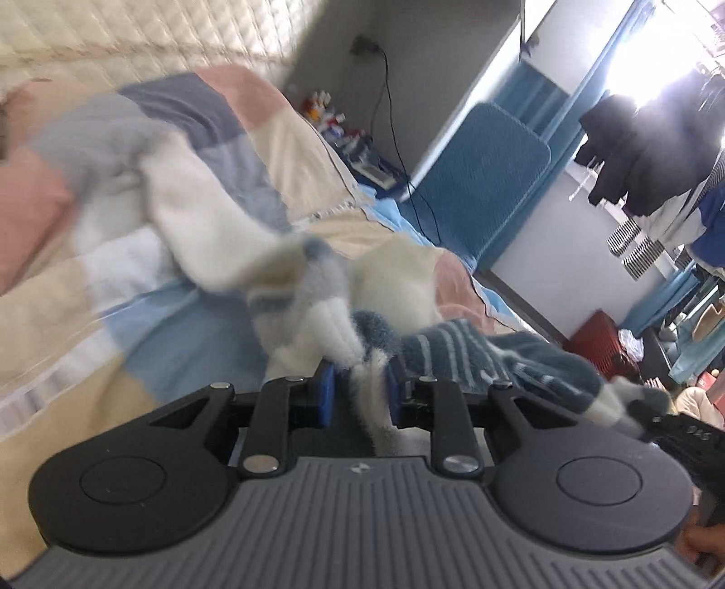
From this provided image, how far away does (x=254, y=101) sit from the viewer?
48.6 cm

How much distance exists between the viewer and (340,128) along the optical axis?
3.757 feet

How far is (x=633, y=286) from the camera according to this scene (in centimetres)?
174.0

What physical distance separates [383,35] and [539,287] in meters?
1.778

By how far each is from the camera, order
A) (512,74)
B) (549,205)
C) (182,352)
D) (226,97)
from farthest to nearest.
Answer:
1. (549,205)
2. (512,74)
3. (226,97)
4. (182,352)

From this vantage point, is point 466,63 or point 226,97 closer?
point 226,97

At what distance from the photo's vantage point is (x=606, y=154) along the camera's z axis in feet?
3.589

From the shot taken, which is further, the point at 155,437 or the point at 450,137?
the point at 450,137

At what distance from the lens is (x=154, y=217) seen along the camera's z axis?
11.64 inches

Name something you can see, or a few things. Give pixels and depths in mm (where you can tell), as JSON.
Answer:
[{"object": "patchwork bed cover", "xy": [68, 317]}, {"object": "quilted headboard", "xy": [135, 36]}, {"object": "red box", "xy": [597, 335], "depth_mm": 1764}]

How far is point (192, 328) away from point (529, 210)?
1939 millimetres

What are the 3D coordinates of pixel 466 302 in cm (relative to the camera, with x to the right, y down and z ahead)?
(17.1, 2.5, 55.1)

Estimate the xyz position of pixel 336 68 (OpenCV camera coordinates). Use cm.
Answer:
(-9.2, -77.1, 102.4)

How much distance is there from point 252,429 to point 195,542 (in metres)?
0.035

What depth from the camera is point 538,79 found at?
1431mm

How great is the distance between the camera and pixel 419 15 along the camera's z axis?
92.4cm

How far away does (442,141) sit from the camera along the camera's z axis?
1.145 m

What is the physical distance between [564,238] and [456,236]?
1.096 m
